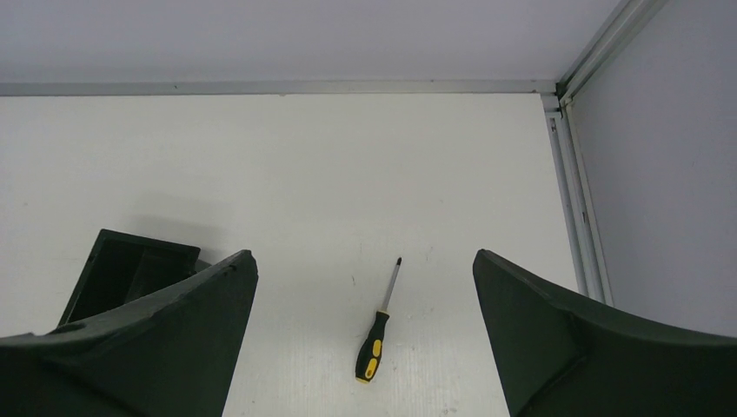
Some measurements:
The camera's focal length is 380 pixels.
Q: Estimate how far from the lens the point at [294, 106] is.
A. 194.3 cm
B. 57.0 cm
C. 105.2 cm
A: B
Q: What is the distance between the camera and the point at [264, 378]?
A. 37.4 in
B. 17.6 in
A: B
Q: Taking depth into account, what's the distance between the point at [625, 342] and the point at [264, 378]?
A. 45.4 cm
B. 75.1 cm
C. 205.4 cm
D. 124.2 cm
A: A
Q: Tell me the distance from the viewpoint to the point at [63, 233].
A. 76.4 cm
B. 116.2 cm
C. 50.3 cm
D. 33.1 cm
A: C
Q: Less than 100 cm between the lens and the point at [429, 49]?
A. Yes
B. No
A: A
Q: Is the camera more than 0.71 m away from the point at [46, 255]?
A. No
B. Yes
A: A
